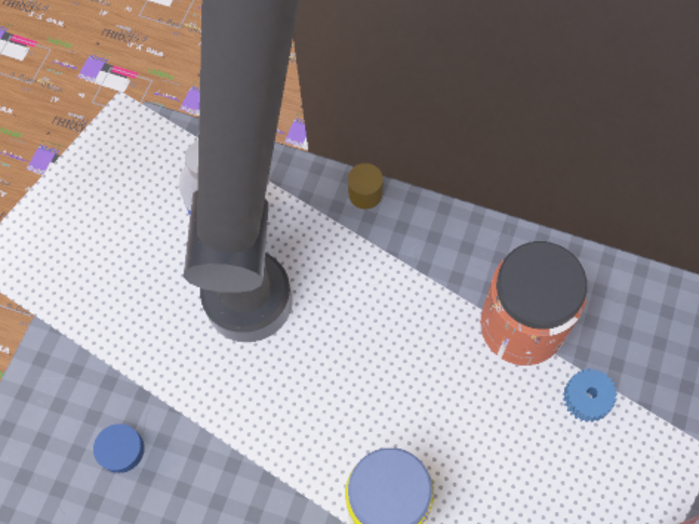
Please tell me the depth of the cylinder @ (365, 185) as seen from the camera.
Around 31.9 inches.
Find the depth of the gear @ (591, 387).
Maybe 29.4 inches.
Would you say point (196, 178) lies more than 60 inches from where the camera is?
No
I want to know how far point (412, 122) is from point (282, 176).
The distance is about 23.4 inches.
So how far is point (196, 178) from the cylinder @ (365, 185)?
About 6.5 inches, straight-line.
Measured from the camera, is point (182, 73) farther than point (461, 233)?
Yes
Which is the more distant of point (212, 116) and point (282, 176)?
It would be point (282, 176).
